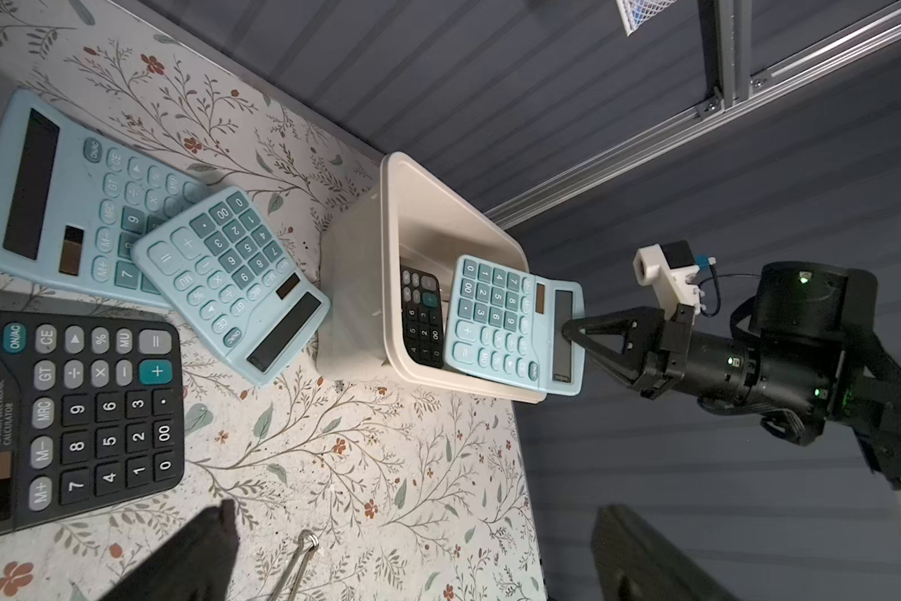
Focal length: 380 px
If the black calculator at <26, 409> should be pushed toward the light blue calculator at <509, 311>, do the fingers go on its left or right side in the camera image?
(A) left (B) right
A
A robot ignoring depth compares the image sizes of the black calculator at <26, 409> and the light blue calculator at <509, 311>. Would it underestimate or overestimate the true size of the light blue calculator at <509, 311> relative to the black calculator at <26, 409>?
(A) overestimate (B) underestimate
B
If a waterline drawn on the image rose steadily from its bottom edge, which of the light blue calculator at <509, 311> or the black calculator at <26, 409> would it reach last?
(A) the black calculator (B) the light blue calculator
B
If air were blown at the black calculator at <26, 409> from the photo's middle outward, which way would the black calculator at <26, 409> be pushed, left or right?
(A) left (B) right
A
Is the claim 'the light blue calculator at <509, 311> is nearer the camera than the black calculator at <26, 409>' false?
(A) no (B) yes
B
When a scanner sweeps this picture from top to bottom, does it reach the light blue calculator at <509, 311> earlier than the black calculator at <26, 409>?
(A) no (B) yes
B
